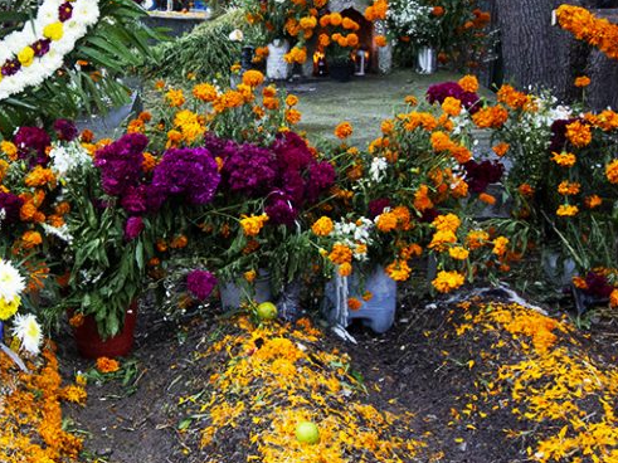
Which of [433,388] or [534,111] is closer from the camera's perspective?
[433,388]

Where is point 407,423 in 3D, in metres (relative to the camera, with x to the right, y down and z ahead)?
(0.35, 0.70, 3.84)

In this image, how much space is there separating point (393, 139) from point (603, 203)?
103 cm

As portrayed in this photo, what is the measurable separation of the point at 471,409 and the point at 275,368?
2.40 ft

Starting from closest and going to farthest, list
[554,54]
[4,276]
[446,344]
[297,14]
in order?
[4,276] → [446,344] → [554,54] → [297,14]

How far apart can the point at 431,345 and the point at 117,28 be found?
2.32 m

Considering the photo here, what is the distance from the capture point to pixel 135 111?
5637 millimetres

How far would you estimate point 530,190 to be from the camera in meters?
4.84

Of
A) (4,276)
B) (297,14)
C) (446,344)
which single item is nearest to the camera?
(4,276)

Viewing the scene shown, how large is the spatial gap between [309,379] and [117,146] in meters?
1.18

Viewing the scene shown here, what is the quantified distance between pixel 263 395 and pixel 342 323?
0.89m

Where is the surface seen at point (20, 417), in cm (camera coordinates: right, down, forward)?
(-103, 66, 360)

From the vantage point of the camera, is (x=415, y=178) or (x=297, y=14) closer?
(x=415, y=178)

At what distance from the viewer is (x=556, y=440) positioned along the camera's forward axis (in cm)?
350

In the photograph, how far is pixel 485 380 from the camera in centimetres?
396

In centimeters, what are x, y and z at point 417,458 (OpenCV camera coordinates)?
(36, 77, 359)

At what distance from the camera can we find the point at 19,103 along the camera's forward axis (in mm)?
5117

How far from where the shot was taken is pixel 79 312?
4.22 meters

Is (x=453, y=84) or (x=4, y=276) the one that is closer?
(x=4, y=276)

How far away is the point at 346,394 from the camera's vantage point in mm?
3832

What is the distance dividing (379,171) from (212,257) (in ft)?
2.64

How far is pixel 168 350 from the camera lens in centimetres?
433

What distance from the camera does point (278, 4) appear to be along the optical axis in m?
9.21
